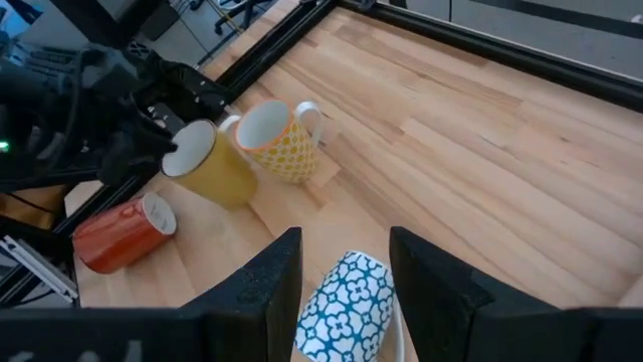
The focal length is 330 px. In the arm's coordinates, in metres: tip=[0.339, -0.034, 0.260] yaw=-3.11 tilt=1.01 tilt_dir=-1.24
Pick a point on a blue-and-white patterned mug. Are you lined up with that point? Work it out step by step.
Blue-and-white patterned mug: pixel (347, 295)
Spot straight below the gripper: (447, 342)
Error right in the picture ≈ -0.071 m
Error up in the picture ≈ 0.033 m
Picture right, in the arm's axes = (cos(yaw), sin(yaw)) = (cos(-3.11), sin(-3.11)) = (-1.000, -0.032)
Picture up, in the arm's axes = (-sin(yaw), cos(yaw)) = (0.032, -1.000)
Move = error right × picture right + error up × picture up = -0.071 × (-1.000, -0.032) + 0.033 × (0.032, -1.000) = (0.072, -0.031) m
Target = tip + move = (0.339, -0.034) + (0.072, -0.031) = (0.411, -0.065) m
Distance to move = √(0.072² + (-0.031)²) = 0.078 m
Lined up (within 0.02 m)? 0.078 ≥ 0.02, so no
